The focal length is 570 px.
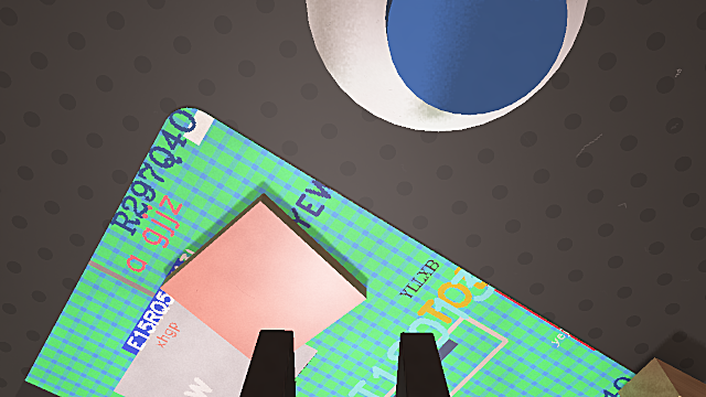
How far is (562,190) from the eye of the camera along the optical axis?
0.26m

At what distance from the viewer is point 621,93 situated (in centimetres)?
23.6

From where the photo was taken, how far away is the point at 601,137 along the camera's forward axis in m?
0.24

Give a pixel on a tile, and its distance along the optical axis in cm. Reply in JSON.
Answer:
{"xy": [264, 280], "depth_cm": 27.1}

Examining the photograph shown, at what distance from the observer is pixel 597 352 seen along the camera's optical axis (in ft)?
0.97

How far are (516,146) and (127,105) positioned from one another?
0.556ft

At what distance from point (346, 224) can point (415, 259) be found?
0.04 m

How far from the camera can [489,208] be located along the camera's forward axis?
0.26 meters

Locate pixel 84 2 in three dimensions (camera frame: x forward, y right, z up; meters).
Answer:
(0.225, -0.107, 0.078)

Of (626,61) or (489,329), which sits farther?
(489,329)

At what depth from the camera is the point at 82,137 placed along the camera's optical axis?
251 mm

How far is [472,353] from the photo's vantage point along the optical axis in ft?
0.98

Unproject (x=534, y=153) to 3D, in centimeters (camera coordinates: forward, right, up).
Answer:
(24.9, 8.0, 2.0)

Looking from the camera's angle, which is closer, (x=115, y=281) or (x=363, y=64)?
(x=363, y=64)

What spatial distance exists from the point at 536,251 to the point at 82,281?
224mm

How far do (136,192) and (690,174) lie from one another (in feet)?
0.82

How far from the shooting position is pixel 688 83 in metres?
0.23

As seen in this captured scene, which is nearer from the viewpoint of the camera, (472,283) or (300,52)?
(300,52)
